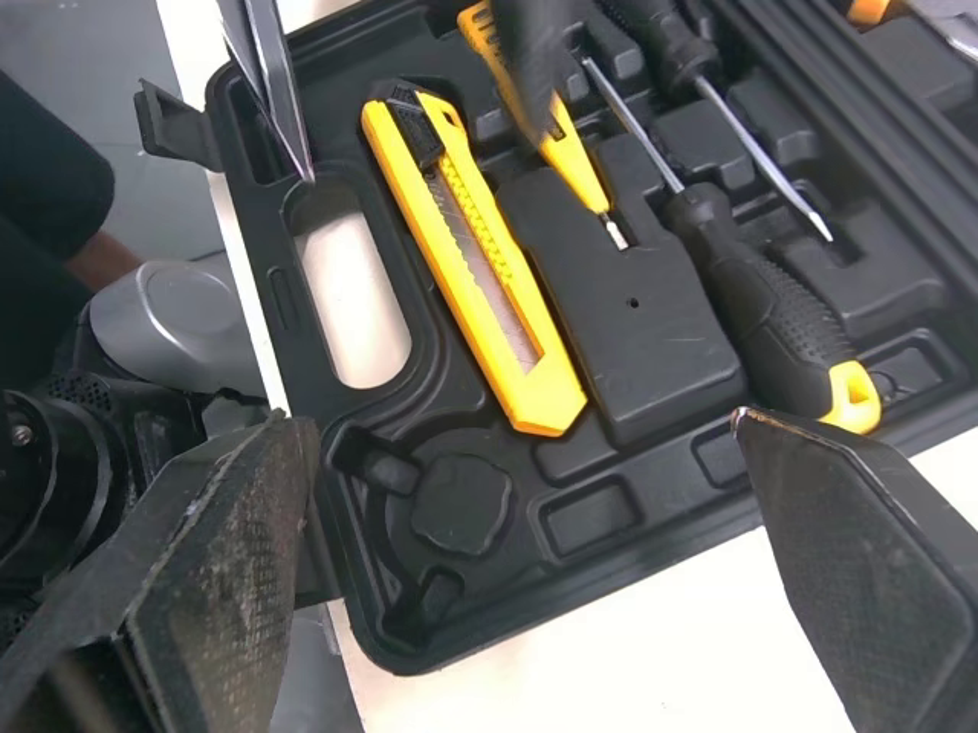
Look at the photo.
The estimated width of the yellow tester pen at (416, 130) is 27 mm.
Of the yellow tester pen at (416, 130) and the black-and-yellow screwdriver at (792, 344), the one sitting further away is the yellow tester pen.
